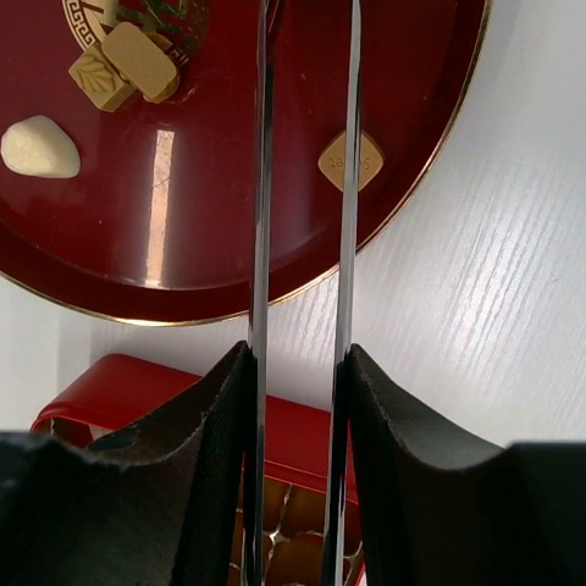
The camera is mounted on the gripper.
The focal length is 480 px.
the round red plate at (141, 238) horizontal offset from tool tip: left by 0.09 m
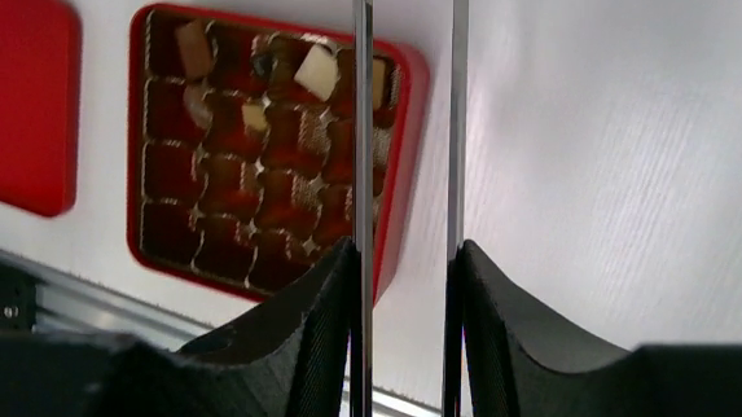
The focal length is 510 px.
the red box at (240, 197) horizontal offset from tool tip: left by 0.12 m
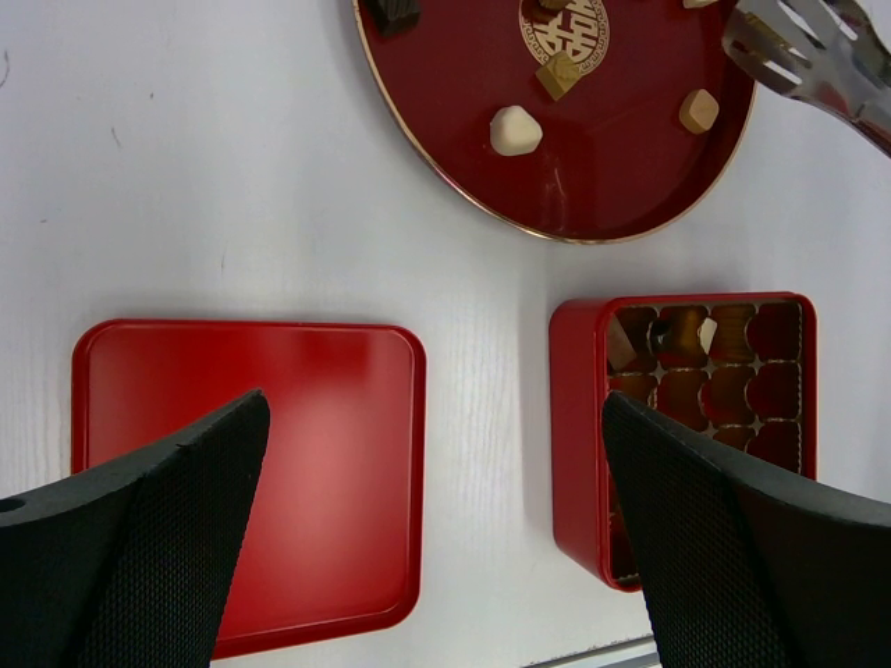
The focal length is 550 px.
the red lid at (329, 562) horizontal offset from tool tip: left by 0.07 m
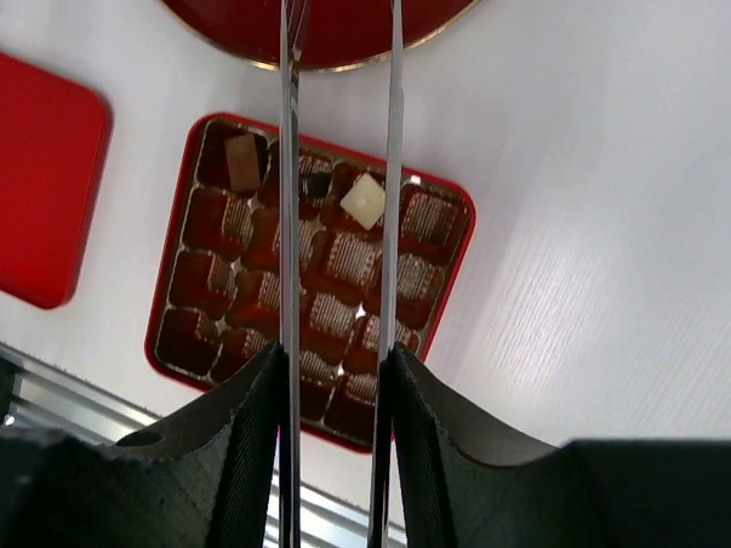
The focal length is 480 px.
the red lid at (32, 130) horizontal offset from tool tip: left by 0.25 m
